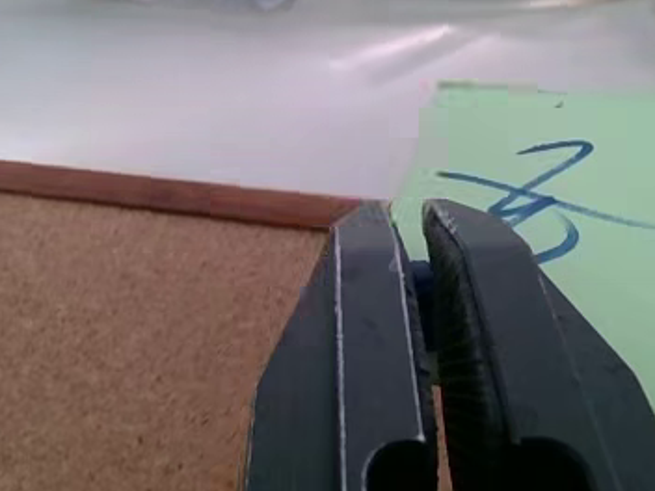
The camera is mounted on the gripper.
Please compute the straight-line distance between the green note @ (581,224) and the surface at (93,281). Give it in m. Roughly is fine. 0.16 m
The surface at (317,60) to the surface at (170,486), how far? Give it in m. Roughly is fine. 0.24 m
Farther one, the surface at (601,265) or the surface at (93,281)? the surface at (93,281)
What distance is the green note @ (581,224) from the camera at? Give it in m. Roughly is fine. 0.14 m
closest to cam between the surface at (170,486) and the surface at (53,263)? the surface at (170,486)
Depth reading at the surface at (620,265)? Give it in m. Roughly is fine. 0.13 m
Has the surface at (66,225) got more than 0.1 m of space between it and the camera? Write 1 for yes and 0 for no. 1
